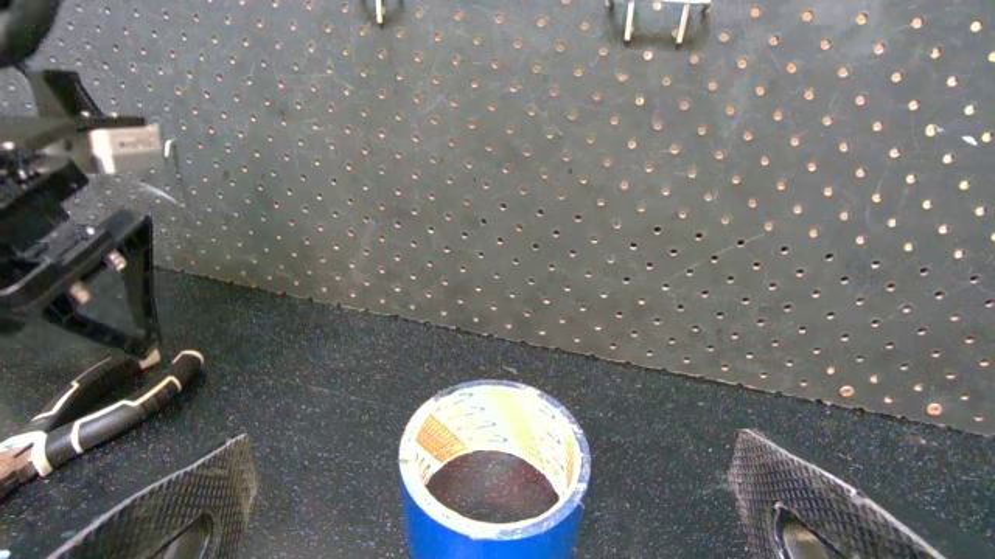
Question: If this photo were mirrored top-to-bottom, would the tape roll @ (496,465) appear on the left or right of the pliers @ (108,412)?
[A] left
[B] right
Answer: B

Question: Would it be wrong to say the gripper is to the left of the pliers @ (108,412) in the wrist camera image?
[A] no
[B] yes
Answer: B

